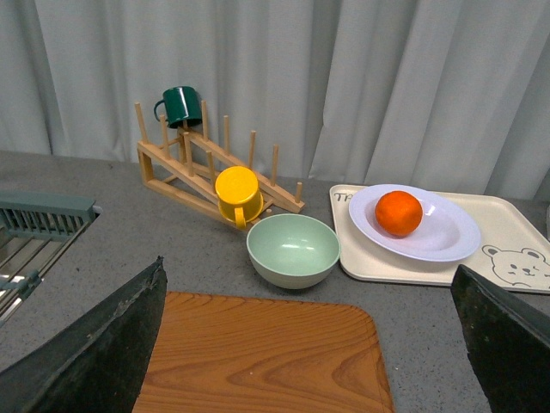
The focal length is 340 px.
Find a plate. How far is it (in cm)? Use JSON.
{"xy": [447, 237], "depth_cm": 61.9}
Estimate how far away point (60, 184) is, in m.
0.71
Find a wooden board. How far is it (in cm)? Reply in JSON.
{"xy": [257, 354], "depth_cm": 39.4}
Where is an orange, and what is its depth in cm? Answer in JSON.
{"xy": [400, 214], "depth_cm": 56.7}
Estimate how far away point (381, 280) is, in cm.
51.1
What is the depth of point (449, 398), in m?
0.36
